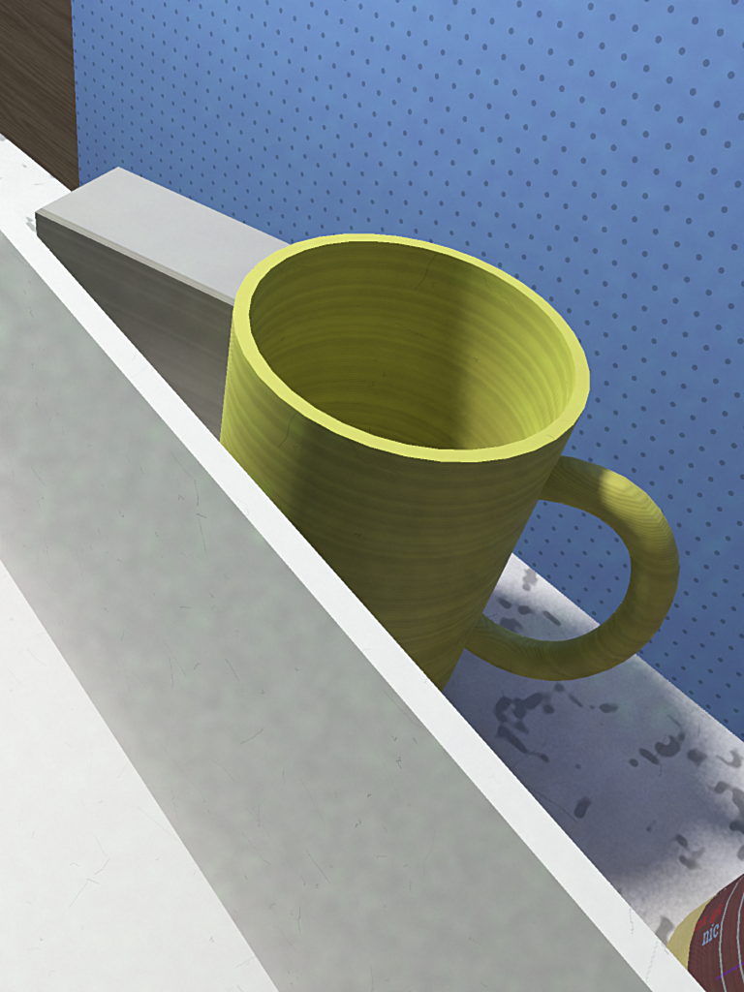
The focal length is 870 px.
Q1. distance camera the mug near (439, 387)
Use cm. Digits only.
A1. 22.3

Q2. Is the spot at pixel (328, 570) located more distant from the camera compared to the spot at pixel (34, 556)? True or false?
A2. False.

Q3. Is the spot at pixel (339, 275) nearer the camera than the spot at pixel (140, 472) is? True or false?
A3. False.

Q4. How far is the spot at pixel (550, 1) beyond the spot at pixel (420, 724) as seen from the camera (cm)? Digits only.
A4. 22.9

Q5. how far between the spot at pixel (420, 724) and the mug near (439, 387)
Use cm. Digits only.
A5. 13.9

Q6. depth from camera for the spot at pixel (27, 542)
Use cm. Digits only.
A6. 20.4

